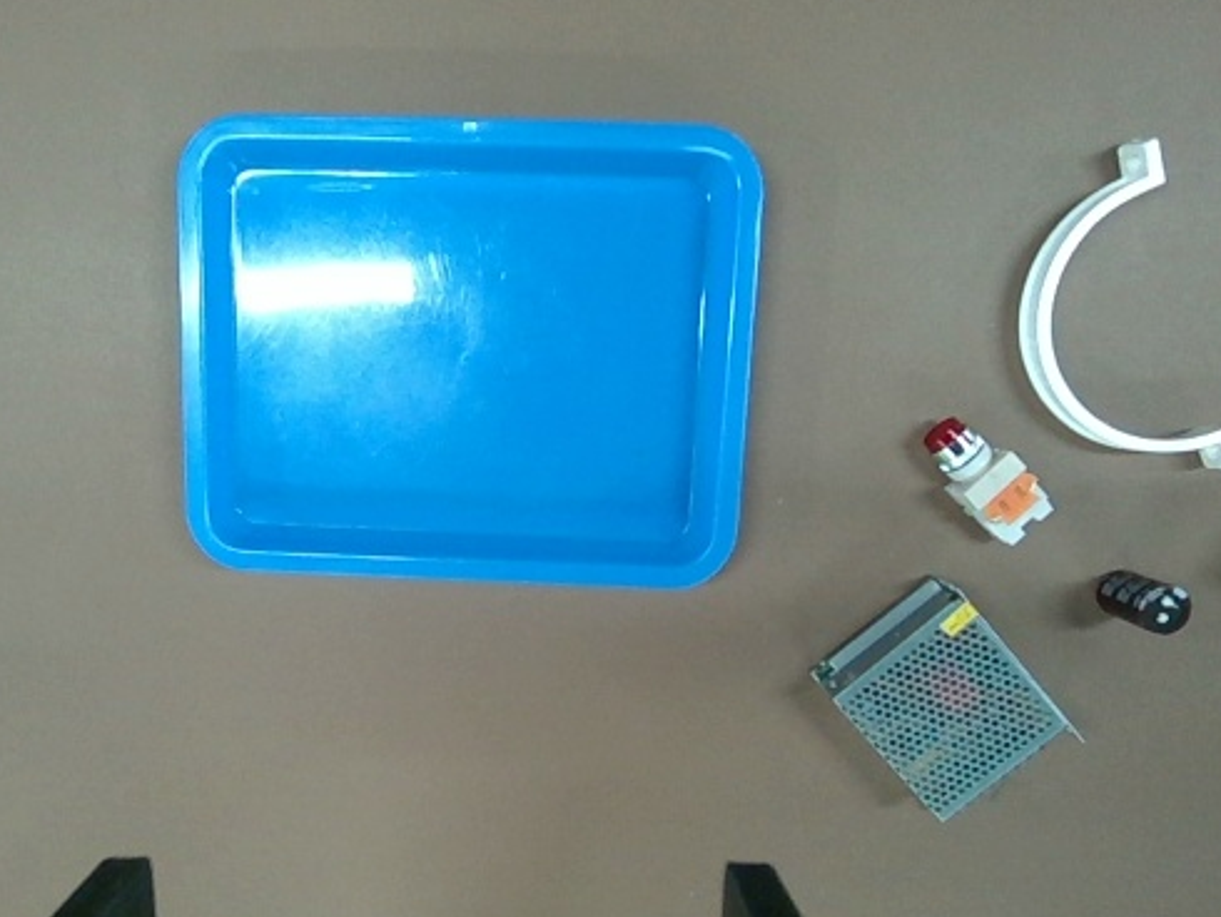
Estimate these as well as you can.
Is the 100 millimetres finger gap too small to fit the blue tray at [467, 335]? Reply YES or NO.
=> YES.
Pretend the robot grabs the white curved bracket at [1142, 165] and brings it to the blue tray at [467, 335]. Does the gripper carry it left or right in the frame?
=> Left.
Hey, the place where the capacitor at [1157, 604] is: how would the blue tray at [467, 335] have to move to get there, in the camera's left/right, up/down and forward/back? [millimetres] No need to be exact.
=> 397 millimetres right / 161 millimetres down / 33 millimetres back.
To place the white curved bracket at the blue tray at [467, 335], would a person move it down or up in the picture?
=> Down.
